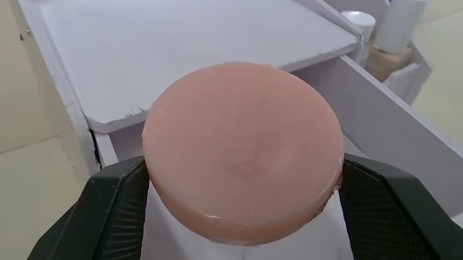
Which side of the photo, top or bottom, should a crop start from so that the bottle seen at (390, 50) disappears before the pink sponge? -> Top.
In a top-to-bottom list of what's in the photo, would the pink sponge be placed ahead of the bottle seen at (390, 50)? -> No.
Suppose a caption reads 'the bottle seen at (390, 50) appears on the right side of the pink sponge'. Is the caption in error? -> No.
From the camera's angle, does the bottle seen at (390, 50) head right if it's pushed away from the pink sponge? -> Yes.
Would an on-camera flash light the pink sponge less strongly than the bottle seen at (390, 50)? -> No.
